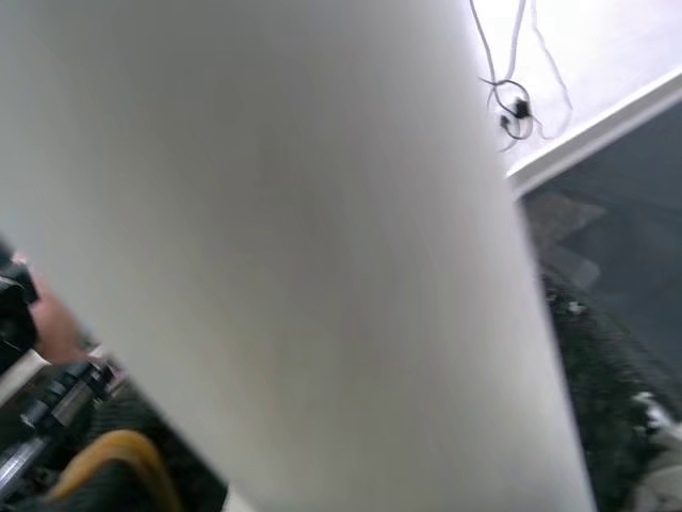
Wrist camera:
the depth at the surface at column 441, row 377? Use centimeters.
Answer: 4.8
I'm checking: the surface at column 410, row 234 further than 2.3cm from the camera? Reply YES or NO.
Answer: YES.
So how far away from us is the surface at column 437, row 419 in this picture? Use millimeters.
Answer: 48
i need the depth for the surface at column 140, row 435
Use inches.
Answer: 2.4
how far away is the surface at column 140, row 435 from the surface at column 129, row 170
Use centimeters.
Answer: 4.1
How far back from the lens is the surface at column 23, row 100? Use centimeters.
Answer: 4.0
